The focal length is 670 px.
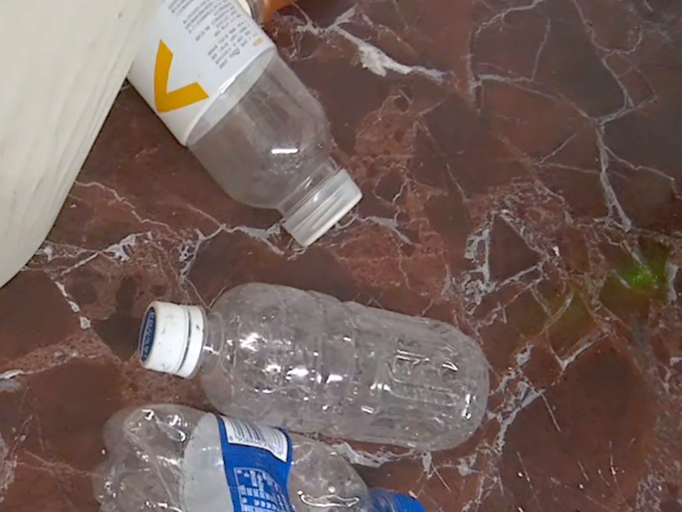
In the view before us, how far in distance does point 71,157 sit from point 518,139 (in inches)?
14.61

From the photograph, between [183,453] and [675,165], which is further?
[675,165]

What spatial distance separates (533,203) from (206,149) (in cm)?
24.6

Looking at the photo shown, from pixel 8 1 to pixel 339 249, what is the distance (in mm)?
307

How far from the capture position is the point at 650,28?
2.230 ft

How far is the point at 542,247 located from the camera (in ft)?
1.676

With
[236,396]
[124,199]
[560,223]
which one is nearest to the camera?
[236,396]

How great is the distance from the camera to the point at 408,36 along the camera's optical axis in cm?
53.1

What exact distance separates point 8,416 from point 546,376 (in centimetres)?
32.2

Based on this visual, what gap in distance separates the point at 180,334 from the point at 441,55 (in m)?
0.320

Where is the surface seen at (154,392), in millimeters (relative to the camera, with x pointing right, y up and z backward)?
(-90, -64, -325)

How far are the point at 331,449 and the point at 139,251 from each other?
0.462 ft

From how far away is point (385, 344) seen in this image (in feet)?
1.096

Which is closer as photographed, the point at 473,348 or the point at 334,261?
the point at 473,348

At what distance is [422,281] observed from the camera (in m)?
0.447

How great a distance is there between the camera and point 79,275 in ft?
1.071

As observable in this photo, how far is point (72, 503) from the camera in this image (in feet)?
0.920

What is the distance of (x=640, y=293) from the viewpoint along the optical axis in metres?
0.540

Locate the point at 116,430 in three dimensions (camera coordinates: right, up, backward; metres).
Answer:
(-0.091, -0.069, -0.267)

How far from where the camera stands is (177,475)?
0.265 meters

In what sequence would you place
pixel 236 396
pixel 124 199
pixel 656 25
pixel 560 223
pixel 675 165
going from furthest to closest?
pixel 656 25, pixel 675 165, pixel 560 223, pixel 124 199, pixel 236 396

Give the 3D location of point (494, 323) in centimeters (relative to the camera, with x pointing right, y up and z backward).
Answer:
(8.4, -4.0, -46.2)

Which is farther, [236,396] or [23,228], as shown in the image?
[236,396]
